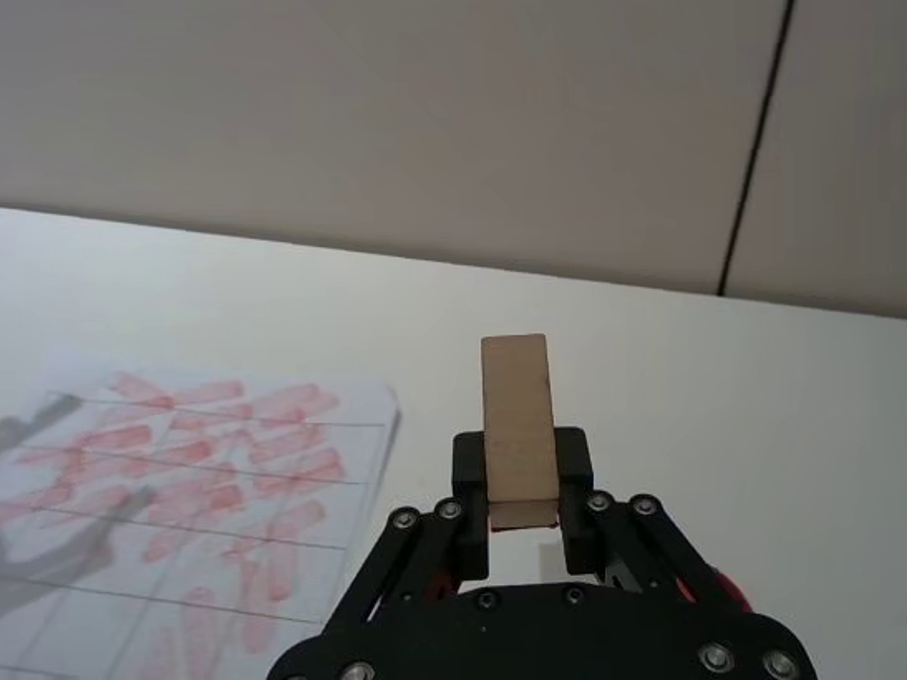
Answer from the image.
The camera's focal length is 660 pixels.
The real width of the small tan wooden block near (x=516, y=393) is roughly 1.7 cm.
The longest visible dimension of the small tan wooden block near (x=516, y=393) is 4.8 cm.
